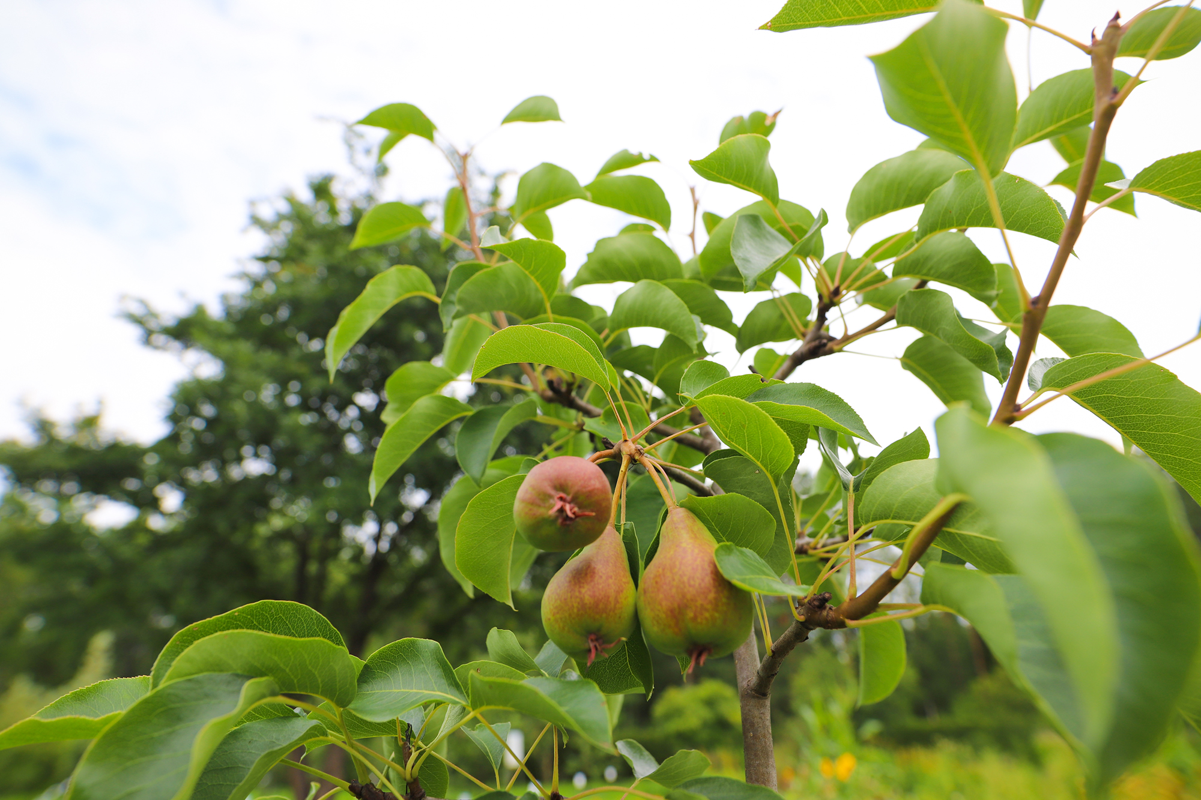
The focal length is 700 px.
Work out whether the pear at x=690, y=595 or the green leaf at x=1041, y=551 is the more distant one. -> the pear
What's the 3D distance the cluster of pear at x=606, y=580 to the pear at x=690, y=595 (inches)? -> 1.4 inches
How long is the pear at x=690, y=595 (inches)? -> 2.6 inches
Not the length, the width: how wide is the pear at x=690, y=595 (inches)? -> 1.8 inches
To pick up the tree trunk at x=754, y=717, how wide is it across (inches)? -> 0.6 inches
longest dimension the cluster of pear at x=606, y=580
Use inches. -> 4.4 inches
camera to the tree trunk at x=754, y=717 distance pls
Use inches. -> 16.0 inches
